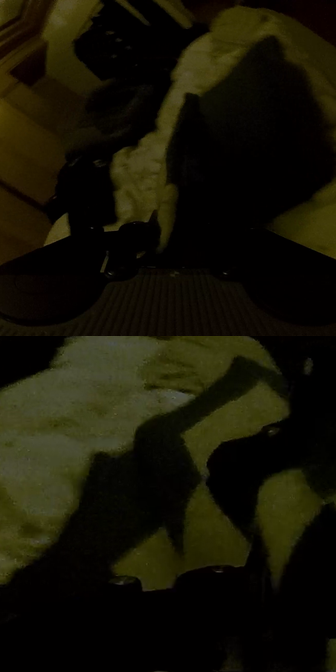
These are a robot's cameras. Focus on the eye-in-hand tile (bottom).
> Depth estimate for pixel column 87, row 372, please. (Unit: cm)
83.8 cm from the camera.
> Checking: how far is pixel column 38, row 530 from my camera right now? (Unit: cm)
The camera is 45.0 cm from pixel column 38, row 530.
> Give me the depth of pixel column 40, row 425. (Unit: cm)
Approximately 66.6 cm.
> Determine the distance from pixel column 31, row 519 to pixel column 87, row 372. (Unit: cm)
Around 46.4 cm.
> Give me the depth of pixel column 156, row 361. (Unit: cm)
Looks like 94.1 cm.
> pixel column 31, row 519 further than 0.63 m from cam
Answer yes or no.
no
